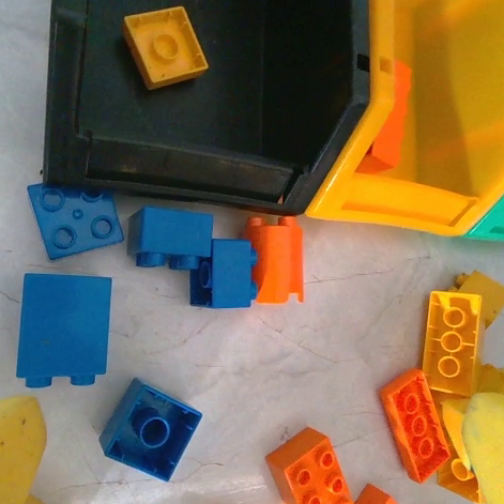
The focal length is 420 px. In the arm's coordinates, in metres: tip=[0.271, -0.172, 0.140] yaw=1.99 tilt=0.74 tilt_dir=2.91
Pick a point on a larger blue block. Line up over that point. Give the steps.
Larger blue block: pixel (78, 222)
Where the gripper would land: (127, 358)
Gap right in the image ≈ -0.026 m
Gap up in the image ≈ 0.060 m
Image right, in the arm's axes = (cos(yaw), sin(yaw)) = (cos(1.99), sin(1.99)) = (-0.407, 0.913)
Image up, in the arm's axes = (-sin(yaw), cos(yaw)) = (-0.913, -0.407)
Move = gap right × image right + gap up × image up = -0.026 × (-0.407, 0.913) + 0.060 × (-0.913, -0.407) = (-0.044, -0.048) m
New position = tip + move = (0.271, -0.172) + (-0.044, -0.048) = (0.227, -0.220) m
Length of the move = √((-0.044)² + (-0.048)²) = 0.065 m
Lined up before the move (within 0.02 m)? 0.065 ≥ 0.02, so no
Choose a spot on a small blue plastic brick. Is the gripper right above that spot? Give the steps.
Small blue plastic brick: pixel (147, 433)
Where the gripper would land: (127, 358)
Gap right in the image ≈ 0.005 m
Gap up in the image ≈ -0.031 m
Image right, in the arm's axes = (cos(yaw), sin(yaw)) = (cos(1.99), sin(1.99)) = (-0.407, 0.913)
Image up, in the arm's axes = (-sin(yaw), cos(yaw)) = (-0.913, -0.407)
Move = gap right × image right + gap up × image up = 0.005 × (-0.407, 0.913) + (-0.031) × (-0.913, -0.407) = (0.026, 0.017) m
New position = tip + move = (0.271, -0.172) + (0.026, 0.017) = (0.297, -0.155) m
Length of the move = √(0.026² + 0.017²) = 0.031 m
Lined up (within 0.02 m)? 0.031 ≥ 0.02, so no
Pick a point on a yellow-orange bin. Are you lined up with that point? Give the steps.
Yellow-orange bin: pixel (473, 120)
Where the gripper would land: (127, 358)
Gap right in the image ≈ 0.191 m
Gap up in the image ≈ 0.135 m
Image right, in the arm's axes = (cos(yaw), sin(yaw)) = (cos(1.99), sin(1.99)) = (-0.407, 0.913)
Image up, in the arm's axes = (-sin(yaw), cos(yaw)) = (-0.913, -0.407)
Move = gap right × image right + gap up × image up = 0.191 × (-0.407, 0.913) + 0.135 × (-0.913, -0.407) = (-0.201, 0.119) m
New position = tip + move = (0.271, -0.172) + (-0.201, 0.119) = (0.070, -0.053) m
Length of the move = √((-0.201)² + 0.119²) = 0.234 m
Lined up (within 0.02 m)? 0.234 ≥ 0.02, so no
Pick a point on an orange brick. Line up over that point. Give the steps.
Orange brick: pixel (304, 466)
Where the gripper would land: (127, 358)
Gap right in the image ≈ 0.088 m
Gap up in the image ≈ -0.059 m
Image right, in the arm's axes = (cos(yaw), sin(yaw)) = (cos(1.99), sin(1.99)) = (-0.407, 0.913)
Image up, in the arm's axes = (-sin(yaw), cos(yaw)) = (-0.913, -0.407)
Move = gap right × image right + gap up × image up = 0.088 × (-0.407, 0.913) + (-0.059) × (-0.913, -0.407) = (0.018, 0.104) m
New position = tip + move = (0.271, -0.172) + (0.018, 0.104) = (0.289, -0.068) m
Length of the move = √(0.018² + 0.104²) = 0.106 m
Lined up before the move (within 0.02 m)? 0.106 ≥ 0.02, so no
